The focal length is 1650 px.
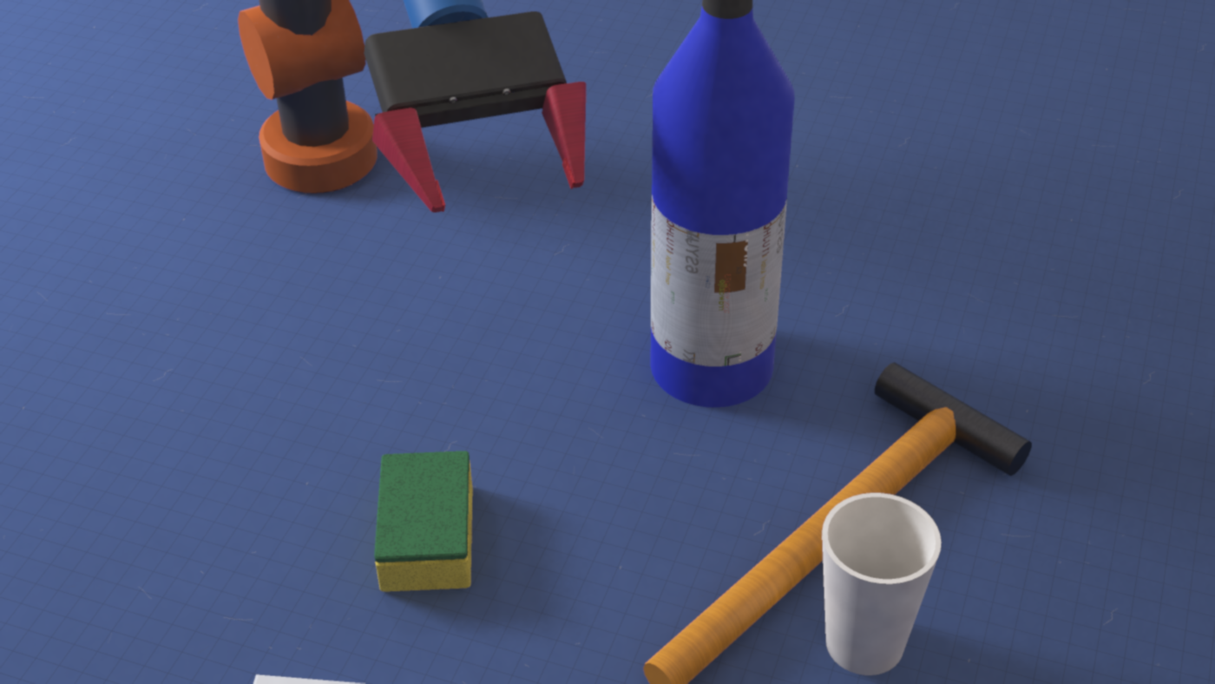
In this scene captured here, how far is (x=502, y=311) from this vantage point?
122.6cm

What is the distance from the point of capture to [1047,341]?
3.921ft

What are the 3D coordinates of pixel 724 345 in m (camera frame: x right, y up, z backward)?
(0.078, -0.003, -1.110)

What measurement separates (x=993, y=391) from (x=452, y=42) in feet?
1.47

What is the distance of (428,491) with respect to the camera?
1.05 m

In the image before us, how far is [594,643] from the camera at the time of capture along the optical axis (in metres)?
1.00

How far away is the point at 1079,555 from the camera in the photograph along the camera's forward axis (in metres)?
1.05

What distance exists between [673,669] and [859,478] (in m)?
0.19

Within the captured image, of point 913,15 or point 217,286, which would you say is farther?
point 913,15

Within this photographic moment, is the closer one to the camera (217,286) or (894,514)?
(894,514)

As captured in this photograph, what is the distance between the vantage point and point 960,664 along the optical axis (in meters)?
0.99

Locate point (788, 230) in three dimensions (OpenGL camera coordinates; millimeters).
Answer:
(141, 87, -1291)

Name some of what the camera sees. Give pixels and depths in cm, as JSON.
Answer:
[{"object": "sponge", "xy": [424, 522], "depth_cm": 103.1}, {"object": "cup", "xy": [866, 603], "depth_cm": 92.8}]

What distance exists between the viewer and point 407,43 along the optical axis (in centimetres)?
101.4

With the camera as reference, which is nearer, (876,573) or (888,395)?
(876,573)

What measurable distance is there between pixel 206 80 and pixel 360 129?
7.92 inches

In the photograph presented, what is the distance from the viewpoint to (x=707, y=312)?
3.576 ft

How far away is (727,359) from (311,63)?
405mm
